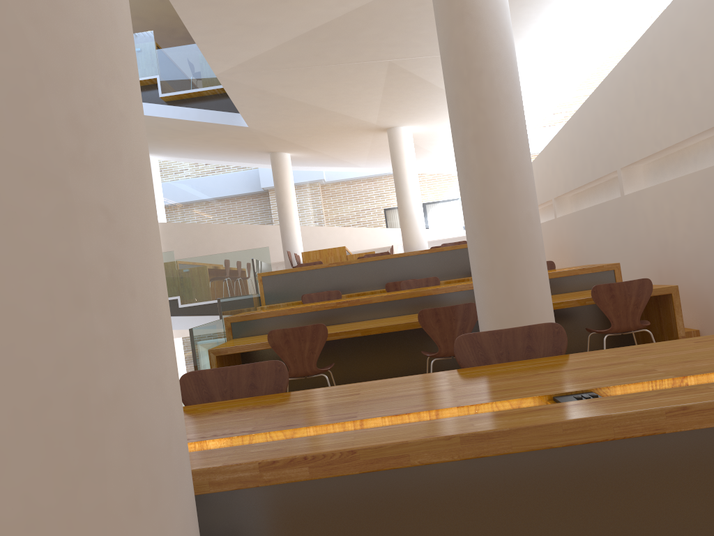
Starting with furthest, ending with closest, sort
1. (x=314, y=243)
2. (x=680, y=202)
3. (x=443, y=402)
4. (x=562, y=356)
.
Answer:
(x=314, y=243), (x=680, y=202), (x=562, y=356), (x=443, y=402)

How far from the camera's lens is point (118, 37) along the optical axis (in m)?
0.94

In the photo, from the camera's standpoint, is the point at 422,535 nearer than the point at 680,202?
Yes

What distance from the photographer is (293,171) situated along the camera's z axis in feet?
49.6

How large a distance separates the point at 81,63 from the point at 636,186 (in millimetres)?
5913

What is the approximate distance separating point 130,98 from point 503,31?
296cm

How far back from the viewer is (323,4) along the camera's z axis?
549cm

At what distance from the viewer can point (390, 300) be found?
194 inches

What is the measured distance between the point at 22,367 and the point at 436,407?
3.02 ft

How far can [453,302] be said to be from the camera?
493 cm

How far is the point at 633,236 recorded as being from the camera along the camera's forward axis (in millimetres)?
5828

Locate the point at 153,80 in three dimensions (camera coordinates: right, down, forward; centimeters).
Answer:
(-350, -321, 1061)

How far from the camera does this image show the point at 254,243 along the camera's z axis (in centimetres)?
1488

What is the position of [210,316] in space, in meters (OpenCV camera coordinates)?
(-2.47, 0.82, 10.41)

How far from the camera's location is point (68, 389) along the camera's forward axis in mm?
794

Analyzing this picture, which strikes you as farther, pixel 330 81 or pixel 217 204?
pixel 217 204

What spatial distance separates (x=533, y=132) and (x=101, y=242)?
8924 mm

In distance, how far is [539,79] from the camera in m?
8.22

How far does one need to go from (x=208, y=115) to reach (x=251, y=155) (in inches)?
130

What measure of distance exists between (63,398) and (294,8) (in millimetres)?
5321

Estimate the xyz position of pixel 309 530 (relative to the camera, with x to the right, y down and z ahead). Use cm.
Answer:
(-9, 51, 119)

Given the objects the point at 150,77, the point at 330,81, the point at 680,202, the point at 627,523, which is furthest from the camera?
the point at 150,77

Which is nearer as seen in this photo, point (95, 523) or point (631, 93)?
point (95, 523)
